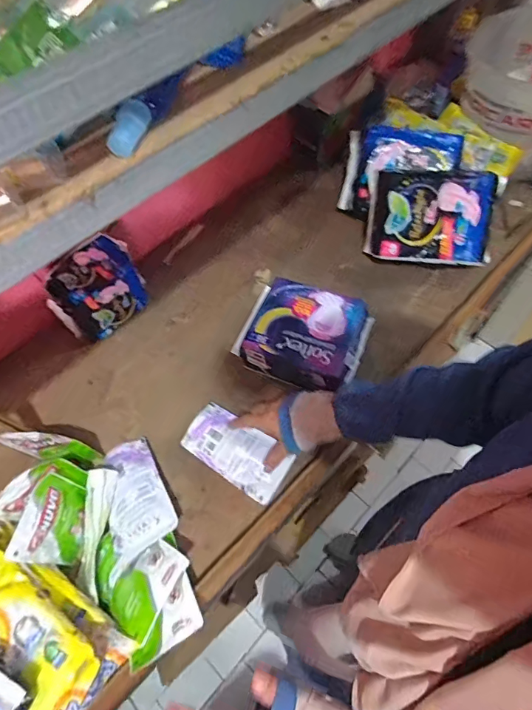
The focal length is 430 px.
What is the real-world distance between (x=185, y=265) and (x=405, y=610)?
2.258ft

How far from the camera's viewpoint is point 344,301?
2.190 ft

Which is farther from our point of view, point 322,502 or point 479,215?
point 322,502

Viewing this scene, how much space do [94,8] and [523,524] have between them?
424 mm

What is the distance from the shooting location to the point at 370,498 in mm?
1342

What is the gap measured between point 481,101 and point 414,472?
38.62 inches

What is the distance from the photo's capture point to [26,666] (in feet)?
1.488

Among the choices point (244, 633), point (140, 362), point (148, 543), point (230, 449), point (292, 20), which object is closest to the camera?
point (292, 20)

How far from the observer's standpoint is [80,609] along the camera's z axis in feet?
1.672

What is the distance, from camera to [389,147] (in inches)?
29.94

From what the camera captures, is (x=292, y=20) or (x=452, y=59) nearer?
(x=292, y=20)

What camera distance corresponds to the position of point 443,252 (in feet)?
2.402

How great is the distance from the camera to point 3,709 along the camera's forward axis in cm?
39.9

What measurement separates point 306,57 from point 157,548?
560mm

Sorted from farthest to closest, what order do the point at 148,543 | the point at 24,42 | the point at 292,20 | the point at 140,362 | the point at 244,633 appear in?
1. the point at 244,633
2. the point at 140,362
3. the point at 148,543
4. the point at 292,20
5. the point at 24,42

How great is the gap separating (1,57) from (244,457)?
20.15 inches

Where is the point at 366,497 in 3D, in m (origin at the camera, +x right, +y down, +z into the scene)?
(0.309, 0.432, 1.343)

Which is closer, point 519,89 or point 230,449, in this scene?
point 230,449

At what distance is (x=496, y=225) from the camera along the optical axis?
0.812 m

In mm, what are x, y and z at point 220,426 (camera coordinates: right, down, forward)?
(-66, 103, 649)

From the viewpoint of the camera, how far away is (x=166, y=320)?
76.5 cm

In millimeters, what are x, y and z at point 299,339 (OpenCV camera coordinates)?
(50, -24, 645)

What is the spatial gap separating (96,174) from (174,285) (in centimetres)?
50.3
